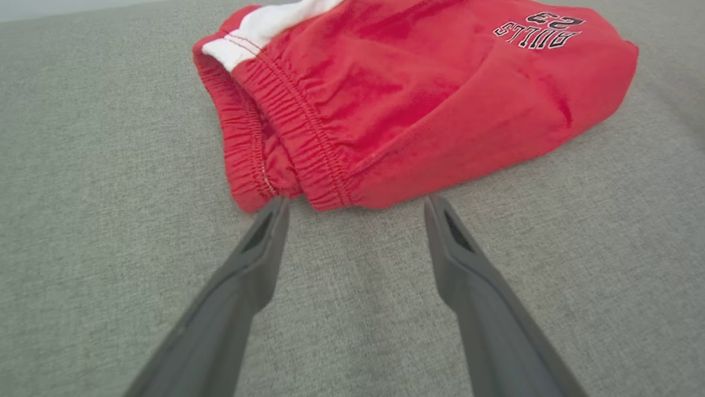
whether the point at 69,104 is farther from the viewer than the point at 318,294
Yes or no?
yes

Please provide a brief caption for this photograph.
Gripper approaching red Bulls shorts

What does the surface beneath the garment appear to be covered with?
Grey woven fabric

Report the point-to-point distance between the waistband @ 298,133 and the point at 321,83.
2.6 centimetres

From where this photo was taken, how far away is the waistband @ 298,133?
14.0 centimetres

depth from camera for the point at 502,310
6.5 centimetres

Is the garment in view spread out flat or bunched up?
Loosely bunched up

